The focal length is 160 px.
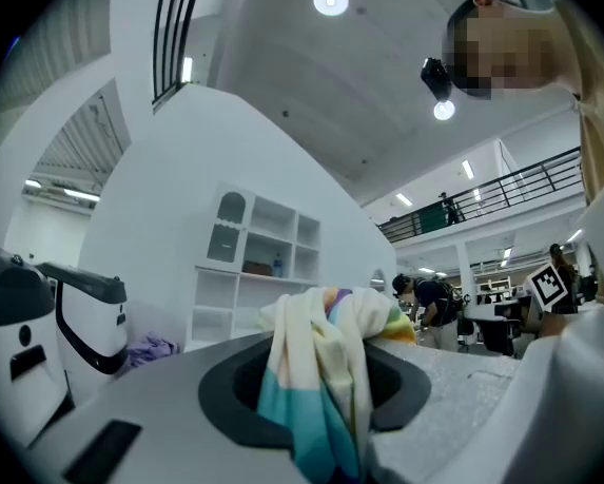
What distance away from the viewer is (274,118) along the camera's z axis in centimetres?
454.3

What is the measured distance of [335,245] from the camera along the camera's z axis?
2.046 m

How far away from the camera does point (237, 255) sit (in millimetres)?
1092

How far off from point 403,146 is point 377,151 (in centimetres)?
98.9

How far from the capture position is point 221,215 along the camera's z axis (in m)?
1.147

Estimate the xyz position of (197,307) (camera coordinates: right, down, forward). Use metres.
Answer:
(-0.695, 0.421, 0.917)

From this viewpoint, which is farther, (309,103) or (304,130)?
(304,130)

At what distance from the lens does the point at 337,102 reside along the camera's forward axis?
393.8 cm

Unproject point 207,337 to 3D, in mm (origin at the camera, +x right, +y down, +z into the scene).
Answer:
(-732, 714, 1010)

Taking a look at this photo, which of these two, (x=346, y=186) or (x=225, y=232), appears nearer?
(x=225, y=232)

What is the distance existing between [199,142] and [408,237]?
541.5 centimetres

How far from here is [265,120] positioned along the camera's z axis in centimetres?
205.6

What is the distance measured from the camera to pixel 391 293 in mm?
2404

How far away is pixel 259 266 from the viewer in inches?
49.92

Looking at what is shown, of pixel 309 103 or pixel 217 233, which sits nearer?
pixel 217 233

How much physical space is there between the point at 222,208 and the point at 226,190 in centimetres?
14.1

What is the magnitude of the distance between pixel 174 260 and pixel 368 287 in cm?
232.5

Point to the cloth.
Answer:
[332, 342]
